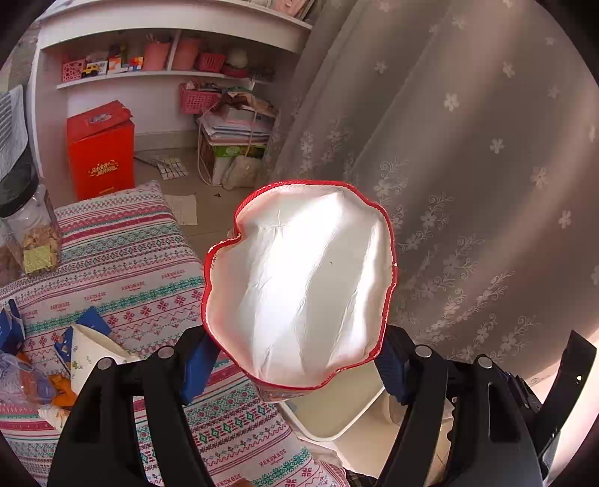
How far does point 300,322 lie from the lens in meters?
0.089

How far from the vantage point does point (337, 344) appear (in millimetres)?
87

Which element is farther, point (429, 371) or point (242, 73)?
point (242, 73)

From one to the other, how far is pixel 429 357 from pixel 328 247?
6.4 centimetres

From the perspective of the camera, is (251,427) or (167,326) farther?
(167,326)

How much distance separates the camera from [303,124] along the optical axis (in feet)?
1.993

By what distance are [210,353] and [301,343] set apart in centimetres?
4.0

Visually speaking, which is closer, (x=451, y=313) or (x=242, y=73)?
(x=451, y=313)

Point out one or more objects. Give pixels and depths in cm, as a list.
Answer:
- noodle bowl (299, 284): 9.4 cm

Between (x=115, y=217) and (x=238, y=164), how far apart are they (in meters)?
0.596

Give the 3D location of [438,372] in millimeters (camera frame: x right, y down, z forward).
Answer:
(53, 46, 63)

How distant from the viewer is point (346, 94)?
0.511 metres

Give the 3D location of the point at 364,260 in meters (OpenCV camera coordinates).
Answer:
(0.031, 0.006, 0.098)

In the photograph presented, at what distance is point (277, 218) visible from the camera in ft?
0.326

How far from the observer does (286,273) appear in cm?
9.4

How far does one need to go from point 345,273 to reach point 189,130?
1.273 m

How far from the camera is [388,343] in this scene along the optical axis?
8.6 cm

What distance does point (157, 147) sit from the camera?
0.982m
